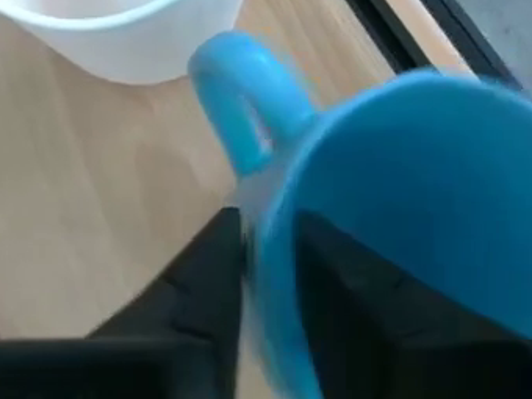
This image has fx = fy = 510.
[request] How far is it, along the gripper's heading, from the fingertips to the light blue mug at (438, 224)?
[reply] ~0.032 metres.
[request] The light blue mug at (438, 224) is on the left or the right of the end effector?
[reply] Right.
